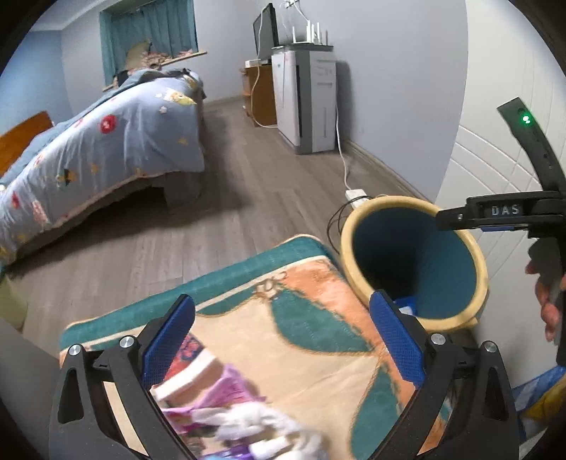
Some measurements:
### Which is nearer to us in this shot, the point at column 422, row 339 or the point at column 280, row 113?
the point at column 422, row 339

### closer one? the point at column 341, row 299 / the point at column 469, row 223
the point at column 469, row 223

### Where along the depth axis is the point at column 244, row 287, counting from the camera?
about 27.9 centimetres

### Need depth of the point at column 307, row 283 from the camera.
about 28.1 centimetres

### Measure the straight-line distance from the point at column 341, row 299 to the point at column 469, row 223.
about 18.2 centimetres

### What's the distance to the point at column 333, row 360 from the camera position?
about 20.9 centimetres

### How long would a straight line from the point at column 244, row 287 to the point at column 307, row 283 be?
about 8.3 centimetres

